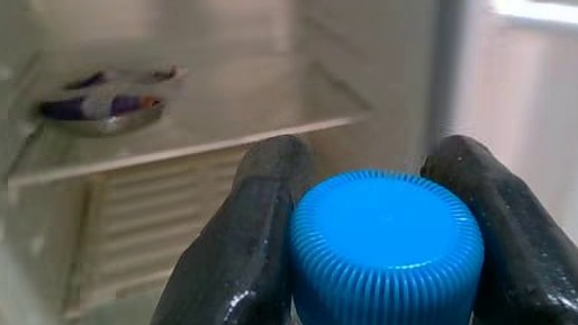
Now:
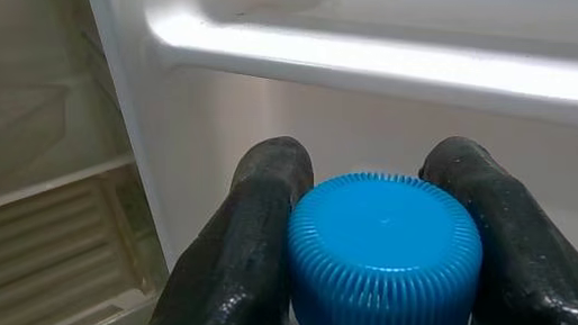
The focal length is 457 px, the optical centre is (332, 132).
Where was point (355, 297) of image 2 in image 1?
moved
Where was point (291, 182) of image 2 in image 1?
on the gripper
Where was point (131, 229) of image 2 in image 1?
hidden
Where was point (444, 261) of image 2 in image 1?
on the gripper
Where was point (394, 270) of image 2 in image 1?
moved
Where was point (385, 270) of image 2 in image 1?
moved
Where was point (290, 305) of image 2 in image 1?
on the gripper
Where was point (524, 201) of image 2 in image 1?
on the gripper
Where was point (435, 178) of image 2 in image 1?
on the gripper
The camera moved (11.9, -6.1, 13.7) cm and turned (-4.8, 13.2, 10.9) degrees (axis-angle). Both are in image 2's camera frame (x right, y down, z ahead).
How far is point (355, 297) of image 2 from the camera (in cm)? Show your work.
Match in image 1: it moved, so can't triangulate
Depth by eye: about 6.0 cm
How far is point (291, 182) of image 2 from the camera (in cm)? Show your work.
Match in image 1: it moves with the camera, so can't triangulate
Depth by eye: about 7.8 cm
